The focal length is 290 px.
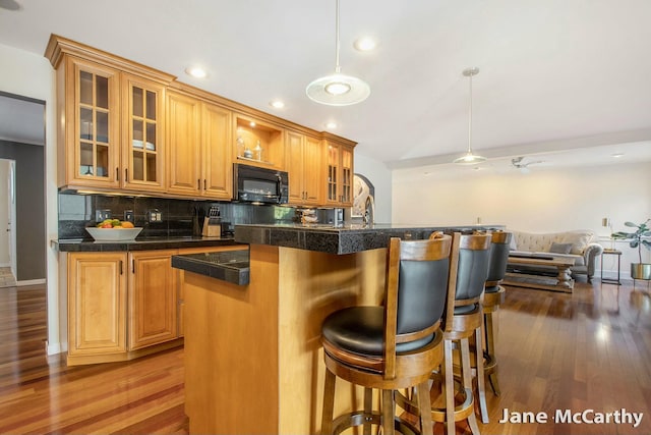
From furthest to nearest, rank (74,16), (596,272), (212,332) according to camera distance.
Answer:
1. (596,272)
2. (74,16)
3. (212,332)

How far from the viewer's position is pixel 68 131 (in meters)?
2.28

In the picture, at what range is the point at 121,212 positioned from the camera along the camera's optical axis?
113 inches

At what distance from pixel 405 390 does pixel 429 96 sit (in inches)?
132

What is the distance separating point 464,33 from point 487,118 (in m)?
2.11

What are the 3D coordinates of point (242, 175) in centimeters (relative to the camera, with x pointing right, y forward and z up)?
(-97, 342, 49)

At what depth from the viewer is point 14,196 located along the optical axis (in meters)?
4.86

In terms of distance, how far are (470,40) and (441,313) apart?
2629 mm

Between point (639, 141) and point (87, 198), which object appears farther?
point (639, 141)

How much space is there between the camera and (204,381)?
1.44m

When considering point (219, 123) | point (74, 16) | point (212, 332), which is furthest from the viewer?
point (219, 123)

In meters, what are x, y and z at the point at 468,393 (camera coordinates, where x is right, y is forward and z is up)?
(0.72, 1.49, -0.89)

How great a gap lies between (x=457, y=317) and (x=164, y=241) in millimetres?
2334

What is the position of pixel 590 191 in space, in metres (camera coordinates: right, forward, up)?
(5.90, 6.53, 0.59)

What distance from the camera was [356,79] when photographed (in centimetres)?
167

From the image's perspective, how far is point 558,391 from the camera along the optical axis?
201 centimetres

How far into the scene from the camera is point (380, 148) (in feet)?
17.6

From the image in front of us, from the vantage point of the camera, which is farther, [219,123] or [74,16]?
[219,123]

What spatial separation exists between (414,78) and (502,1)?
1128mm

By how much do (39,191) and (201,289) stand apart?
566 cm

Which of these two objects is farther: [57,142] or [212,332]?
[57,142]

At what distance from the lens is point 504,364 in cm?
241

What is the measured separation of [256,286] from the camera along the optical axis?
1.16 m
